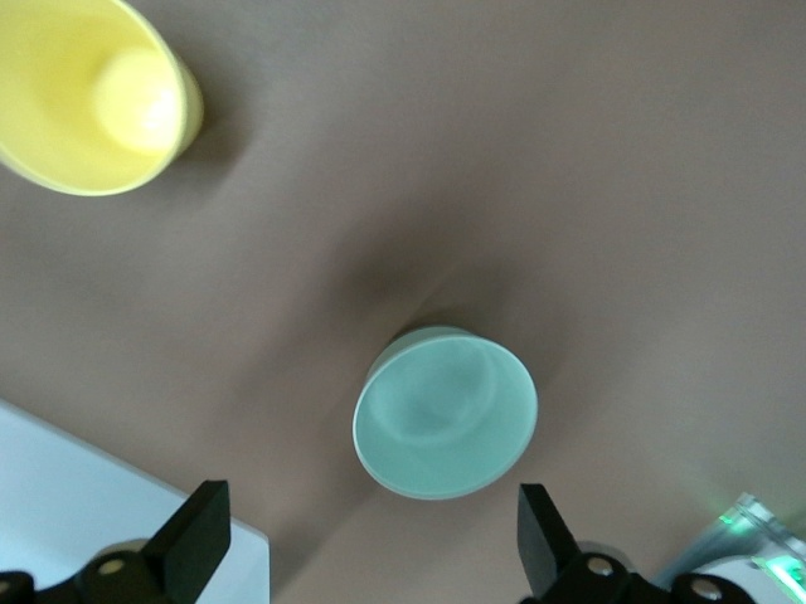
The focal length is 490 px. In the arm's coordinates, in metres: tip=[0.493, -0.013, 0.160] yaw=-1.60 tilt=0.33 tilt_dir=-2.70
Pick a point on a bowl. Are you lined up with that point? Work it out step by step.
Bowl: pixel (443, 410)
Going straight down, the gripper lands at: (350, 310)
Error right in the image ≈ 0.060 m
Error up in the image ≈ -0.080 m
Image right, in the arm's axes = (cos(yaw), sin(yaw)) = (cos(-1.60), sin(-1.60)) = (-0.029, -1.000)
Image up, in the arm's axes = (-sin(yaw), cos(yaw)) = (1.000, -0.029)
Move = error right × image right + error up × image up = 0.060 × (-0.029, -1.000) + (-0.080) × (1.000, -0.029) = (-0.082, -0.058) m
New position = tip + move = (0.493, -0.013) + (-0.082, -0.058) = (0.411, -0.071) m
Length of the move = √((-0.082)² + (-0.058)²) = 0.100 m
Lined up (within 0.02 m)? 0.100 ≥ 0.02, so no
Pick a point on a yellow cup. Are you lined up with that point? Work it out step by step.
Yellow cup: pixel (88, 95)
Going straight down, the gripper lands at: (350, 310)
Error right in the image ≈ -0.122 m
Error up in the image ≈ 0.129 m
Image right, in the arm's axes = (cos(yaw), sin(yaw)) = (cos(-1.60), sin(-1.60)) = (-0.029, -1.000)
Image up, in the arm's axes = (-sin(yaw), cos(yaw)) = (1.000, -0.029)
Move = error right × image right + error up × image up = -0.122 × (-0.029, -1.000) + 0.129 × (1.000, -0.029) = (0.133, 0.118) m
New position = tip + move = (0.493, -0.013) + (0.133, 0.118) = (0.626, 0.105) m
Length of the move = √(0.133² + 0.118²) = 0.178 m
Lined up (within 0.02 m)? 0.178 ≥ 0.02, so no
